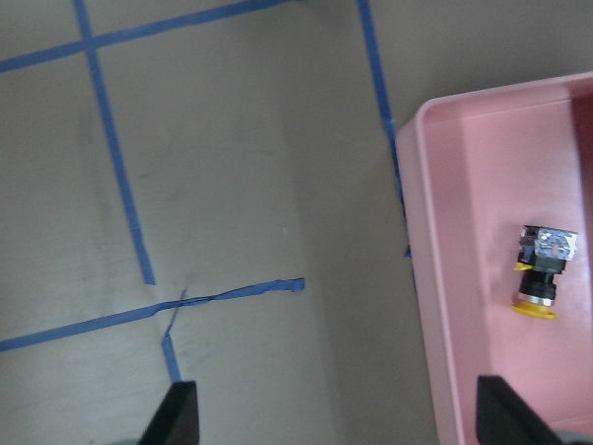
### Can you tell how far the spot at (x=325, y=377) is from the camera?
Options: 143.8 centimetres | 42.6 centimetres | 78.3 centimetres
42.6 centimetres

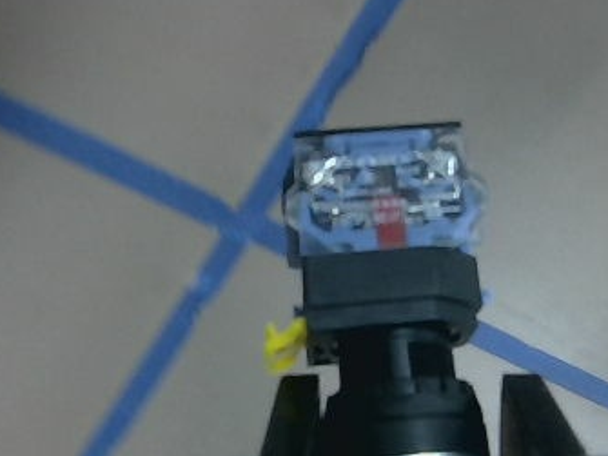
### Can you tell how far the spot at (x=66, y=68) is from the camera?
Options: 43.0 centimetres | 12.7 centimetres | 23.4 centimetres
23.4 centimetres

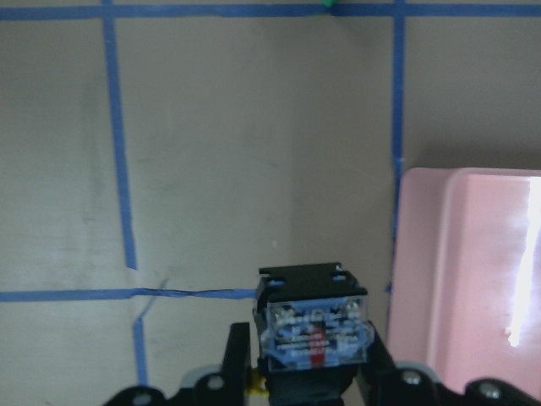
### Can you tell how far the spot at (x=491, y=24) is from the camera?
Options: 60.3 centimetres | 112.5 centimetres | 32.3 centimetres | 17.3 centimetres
32.3 centimetres

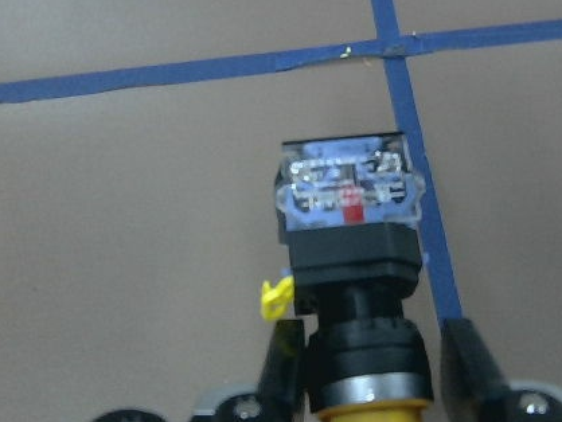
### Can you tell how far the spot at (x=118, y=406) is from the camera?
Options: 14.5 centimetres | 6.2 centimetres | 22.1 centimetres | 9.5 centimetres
22.1 centimetres

